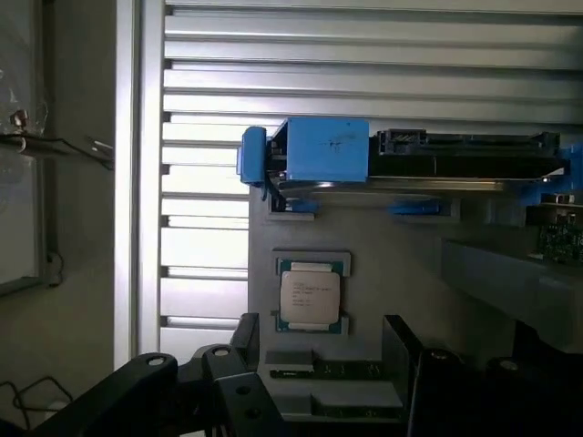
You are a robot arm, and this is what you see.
| pixel of the grey tray | (400, 238) |
| can see the blue-railed hard drive | Yep |
| Distance (the cpu @ (310, 297), pixel (339, 277)) (mm) | 25 |
